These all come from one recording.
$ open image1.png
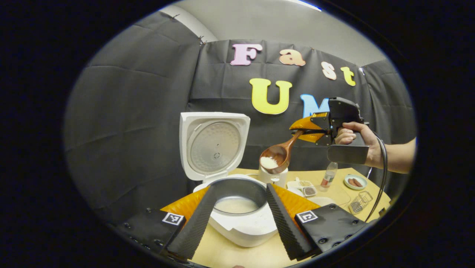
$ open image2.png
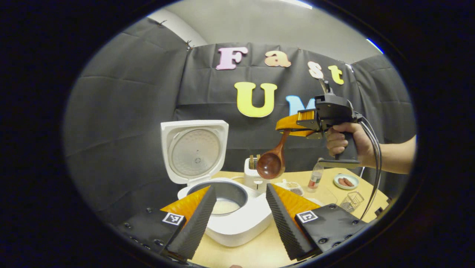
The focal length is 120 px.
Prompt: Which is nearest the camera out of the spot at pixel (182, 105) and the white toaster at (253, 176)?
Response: the white toaster at (253, 176)

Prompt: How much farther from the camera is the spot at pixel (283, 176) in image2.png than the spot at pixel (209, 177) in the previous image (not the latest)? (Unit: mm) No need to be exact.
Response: 383 mm

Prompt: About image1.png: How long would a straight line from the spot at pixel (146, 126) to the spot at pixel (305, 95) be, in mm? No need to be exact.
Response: 1234 mm

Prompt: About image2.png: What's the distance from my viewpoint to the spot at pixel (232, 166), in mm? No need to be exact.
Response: 1006 mm

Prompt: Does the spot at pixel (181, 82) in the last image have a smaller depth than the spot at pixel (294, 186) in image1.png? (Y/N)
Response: N

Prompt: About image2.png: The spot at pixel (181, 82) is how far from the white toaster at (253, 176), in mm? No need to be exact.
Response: 1062 mm

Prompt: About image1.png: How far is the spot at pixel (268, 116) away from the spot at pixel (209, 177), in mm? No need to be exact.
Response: 711 mm

